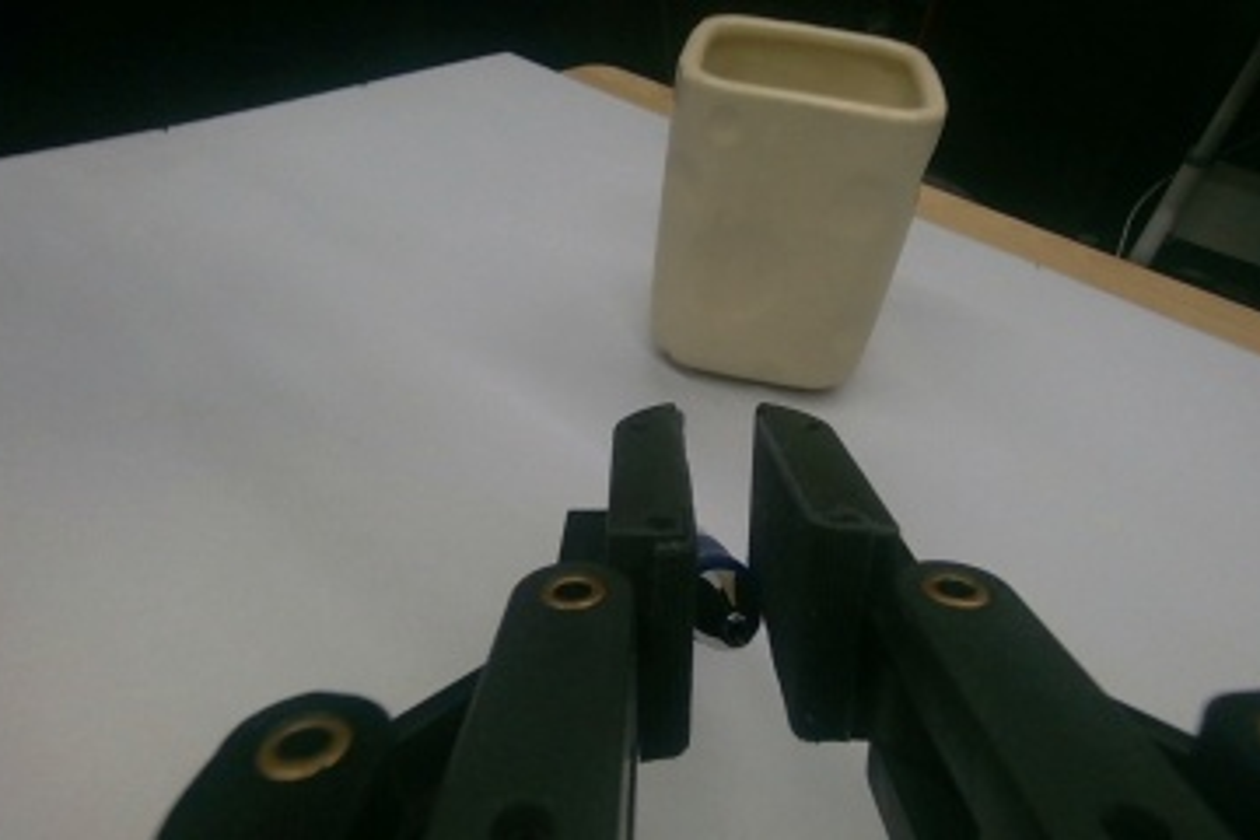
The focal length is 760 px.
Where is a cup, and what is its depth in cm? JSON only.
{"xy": [810, 106], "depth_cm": 21.6}
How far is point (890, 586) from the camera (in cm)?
7.1
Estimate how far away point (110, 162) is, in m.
0.372
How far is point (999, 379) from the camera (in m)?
0.309
